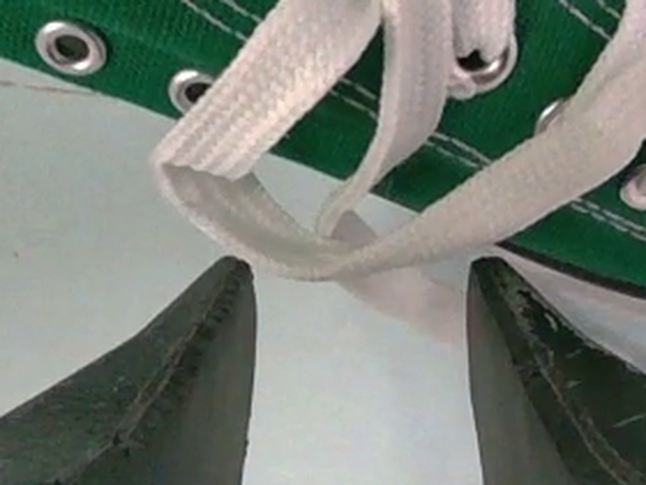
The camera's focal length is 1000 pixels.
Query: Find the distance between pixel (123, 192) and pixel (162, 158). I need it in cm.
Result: They're about 6.6cm apart.
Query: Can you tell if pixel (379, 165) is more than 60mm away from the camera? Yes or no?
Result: Yes.
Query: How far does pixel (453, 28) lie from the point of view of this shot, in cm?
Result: Approximately 10.6cm.
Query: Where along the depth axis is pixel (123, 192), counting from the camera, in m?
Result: 0.171m or so.
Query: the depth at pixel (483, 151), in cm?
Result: 12.1cm, roughly.
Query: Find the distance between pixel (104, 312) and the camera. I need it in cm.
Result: I'd estimate 17.8cm.
